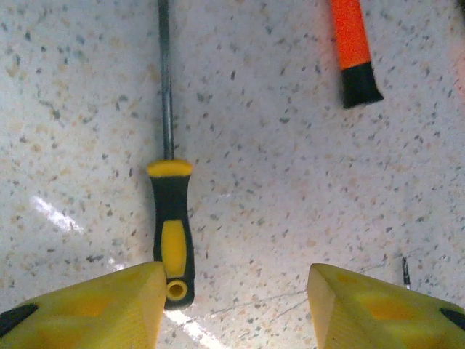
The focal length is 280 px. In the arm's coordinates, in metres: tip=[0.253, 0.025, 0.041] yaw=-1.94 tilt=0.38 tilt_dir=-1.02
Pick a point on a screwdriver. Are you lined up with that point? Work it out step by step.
Screwdriver: at (171, 233)
Spot straight below the gripper: (219, 239)
Gap right in the image ≈ -0.020 m
Gap up in the image ≈ 0.010 m
Image right, in the arm's axes = (cos(yaw), sin(yaw)) = (cos(-1.94), sin(-1.94)) = (-0.361, -0.933)
Image up, in the arm's axes = (-sin(yaw), cos(yaw)) = (0.933, -0.361)
Move = gap right × image right + gap up × image up = -0.020 × (-0.361, -0.933) + 0.010 × (0.933, -0.361) = (0.017, 0.015) m
Target = tip + move = (0.253, 0.025) + (0.017, 0.015) = (0.270, 0.040) m
Distance to move = √(0.017² + 0.015²) = 0.023 m
Lined up (within 0.02 m)? 0.023 ≥ 0.02, so no
